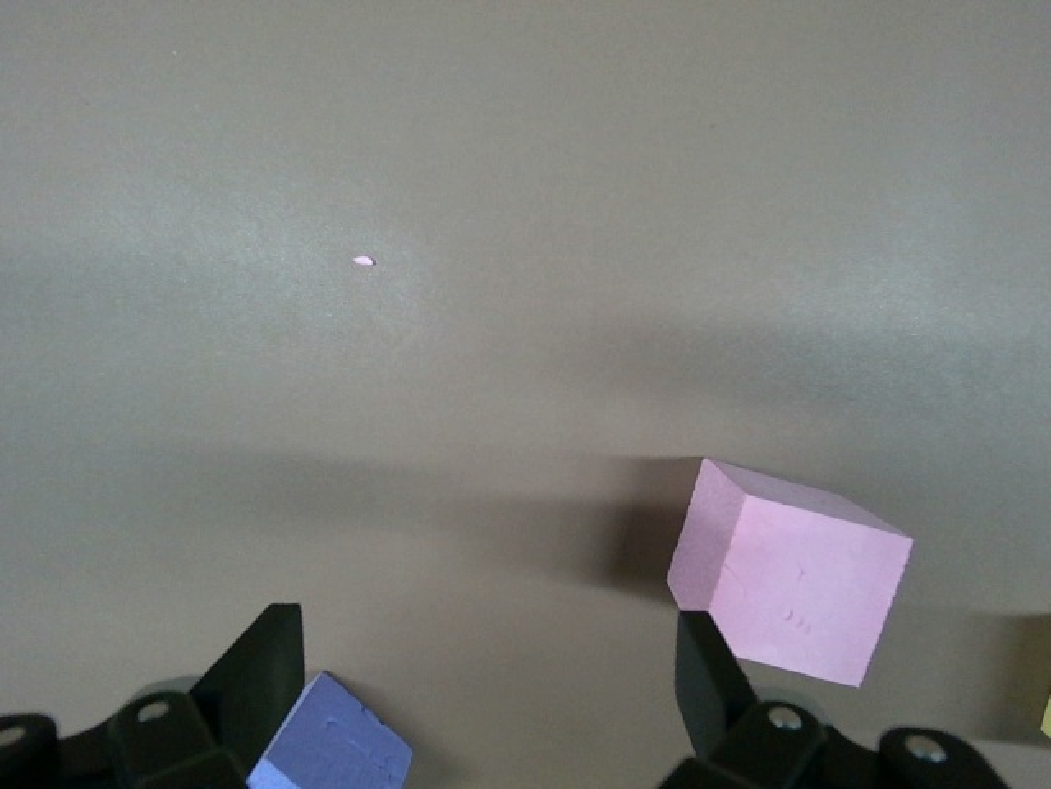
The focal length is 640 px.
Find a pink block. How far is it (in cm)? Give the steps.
Pixel: (790, 566)
Opposite edges: (679, 543), (889, 607)
Size in pixels = √((889 - 679)² + (607 - 543)²) = 220 px
Physical size ≈ 8.1 cm
Depth = focal length · physical size / size in pixels = 640 · 8.1 / 220 = 23.6 cm
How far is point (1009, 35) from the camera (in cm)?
25.6
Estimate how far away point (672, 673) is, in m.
0.295
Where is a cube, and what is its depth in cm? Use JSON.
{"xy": [330, 743], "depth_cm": 26.4}
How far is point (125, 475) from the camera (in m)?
0.283
